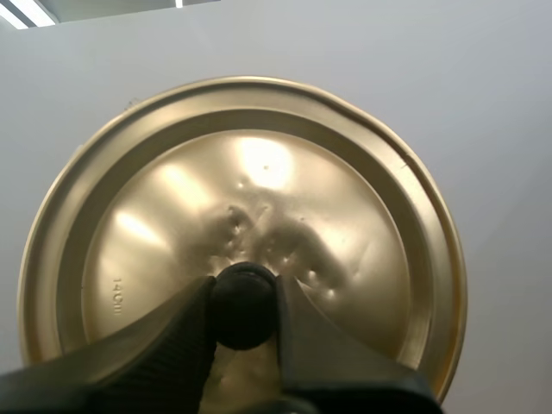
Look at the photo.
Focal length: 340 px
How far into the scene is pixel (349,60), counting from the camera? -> Roughly 39.1 cm.
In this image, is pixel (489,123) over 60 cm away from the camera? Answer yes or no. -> No.
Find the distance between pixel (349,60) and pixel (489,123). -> Roughly 23.3 cm.
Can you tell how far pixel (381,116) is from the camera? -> Roughly 41.7 cm.
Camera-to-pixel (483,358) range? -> Roughly 53.6 cm.
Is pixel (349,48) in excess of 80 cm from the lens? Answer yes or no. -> No.
